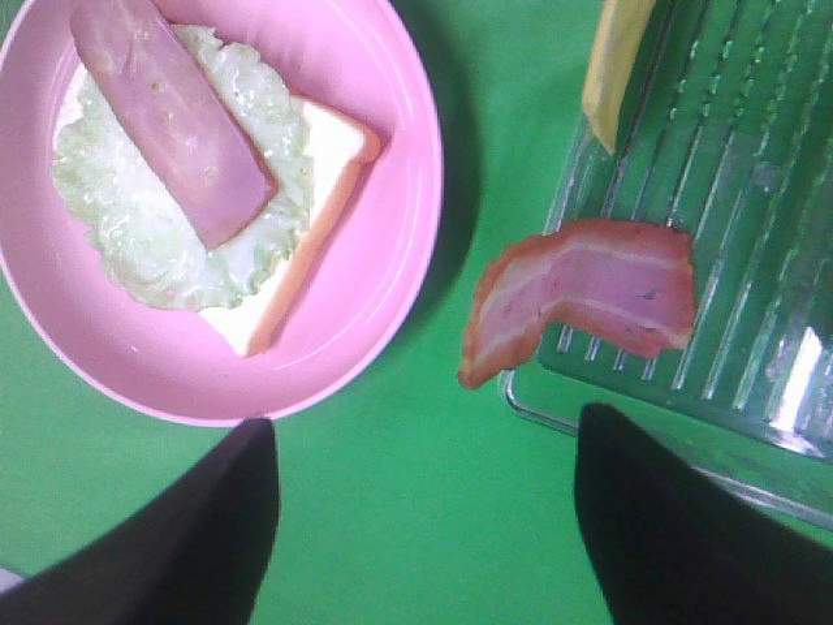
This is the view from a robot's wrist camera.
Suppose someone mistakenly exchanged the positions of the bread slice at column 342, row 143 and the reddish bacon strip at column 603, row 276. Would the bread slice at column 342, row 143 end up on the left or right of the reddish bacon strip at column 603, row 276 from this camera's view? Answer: right
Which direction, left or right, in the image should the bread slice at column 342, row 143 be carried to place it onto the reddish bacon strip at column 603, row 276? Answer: right
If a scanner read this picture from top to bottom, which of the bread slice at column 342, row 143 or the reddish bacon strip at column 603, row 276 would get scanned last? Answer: the reddish bacon strip
